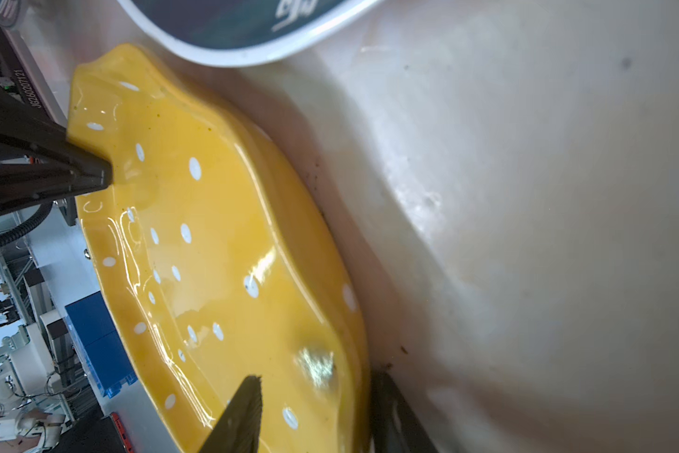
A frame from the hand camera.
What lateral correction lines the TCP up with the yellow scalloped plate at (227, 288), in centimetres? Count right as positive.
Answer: -3.4
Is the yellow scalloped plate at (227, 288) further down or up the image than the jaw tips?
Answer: up
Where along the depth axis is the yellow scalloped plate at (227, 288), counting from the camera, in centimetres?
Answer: 12.7
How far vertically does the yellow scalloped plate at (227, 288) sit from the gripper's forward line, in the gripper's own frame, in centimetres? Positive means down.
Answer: -0.5
